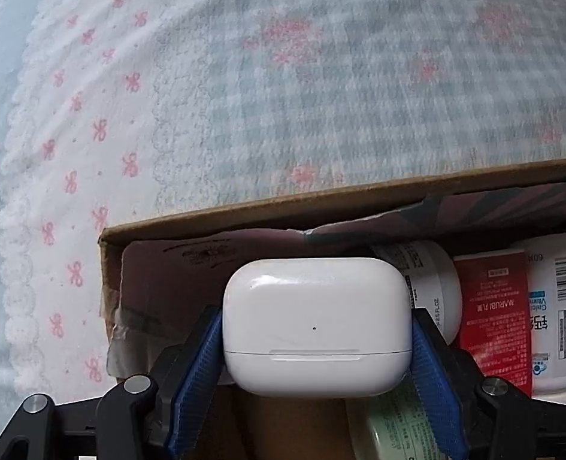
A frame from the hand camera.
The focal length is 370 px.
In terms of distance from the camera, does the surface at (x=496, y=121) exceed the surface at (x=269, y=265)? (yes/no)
yes
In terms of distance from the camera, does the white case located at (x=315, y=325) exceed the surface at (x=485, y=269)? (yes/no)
no
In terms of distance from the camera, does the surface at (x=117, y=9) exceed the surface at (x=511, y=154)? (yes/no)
yes
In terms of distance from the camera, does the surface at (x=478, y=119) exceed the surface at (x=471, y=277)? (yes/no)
yes
